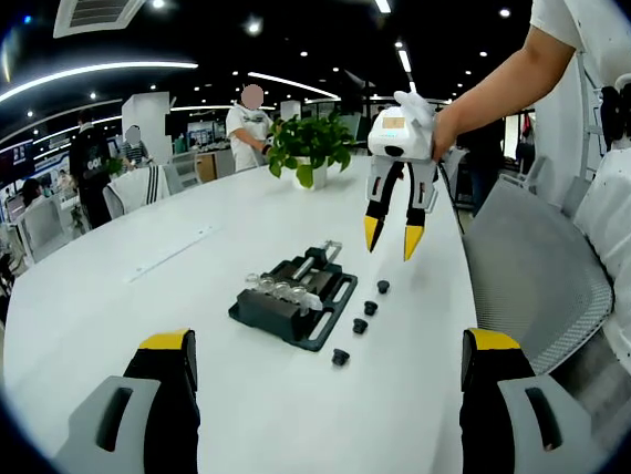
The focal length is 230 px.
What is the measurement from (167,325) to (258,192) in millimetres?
722

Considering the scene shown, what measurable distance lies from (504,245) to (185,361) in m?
0.446

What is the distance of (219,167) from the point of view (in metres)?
4.581

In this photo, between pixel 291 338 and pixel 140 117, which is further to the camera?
pixel 140 117

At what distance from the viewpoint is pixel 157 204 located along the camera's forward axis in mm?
895

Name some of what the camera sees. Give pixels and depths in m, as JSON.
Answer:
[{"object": "vise", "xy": [295, 297], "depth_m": 0.260}]

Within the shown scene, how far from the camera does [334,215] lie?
24.97 inches

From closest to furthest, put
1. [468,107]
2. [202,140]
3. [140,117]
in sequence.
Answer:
[468,107] < [140,117] < [202,140]

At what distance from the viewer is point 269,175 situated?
4.114 feet

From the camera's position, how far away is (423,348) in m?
0.228

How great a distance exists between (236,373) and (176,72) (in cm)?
593.1

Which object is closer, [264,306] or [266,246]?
[264,306]

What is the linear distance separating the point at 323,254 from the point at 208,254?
10.10 inches

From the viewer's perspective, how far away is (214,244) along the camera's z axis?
501 mm

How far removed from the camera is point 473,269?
0.371 meters

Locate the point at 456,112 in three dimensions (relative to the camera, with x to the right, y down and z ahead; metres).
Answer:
(0.201, -0.179, 0.257)

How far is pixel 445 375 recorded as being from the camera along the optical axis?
18.8 cm

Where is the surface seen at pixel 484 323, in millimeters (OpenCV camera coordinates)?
(243, 128, 258)
